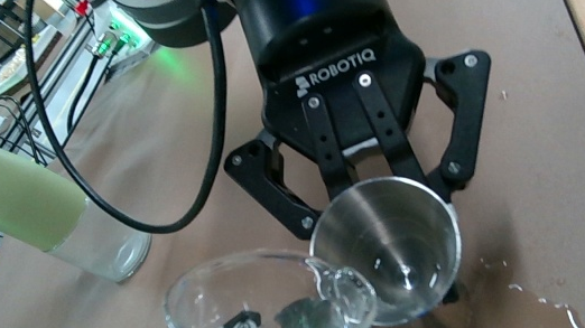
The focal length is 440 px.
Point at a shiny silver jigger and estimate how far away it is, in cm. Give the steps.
Position in the image: (389, 228)
Edges: (345, 191), (443, 297)
Apparent span = sqrt((443 - 345)^2 + (297 - 191)^2) = 144 px
Physical span ≈ 5.2 cm
Depth = focal length * physical span / apparent span = 440 * 5.2 / 144 = 15.9 cm
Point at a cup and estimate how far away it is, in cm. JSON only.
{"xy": [269, 325], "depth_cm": 13.8}
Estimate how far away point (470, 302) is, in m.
0.249
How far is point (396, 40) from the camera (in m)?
0.203
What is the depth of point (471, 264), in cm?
26.1
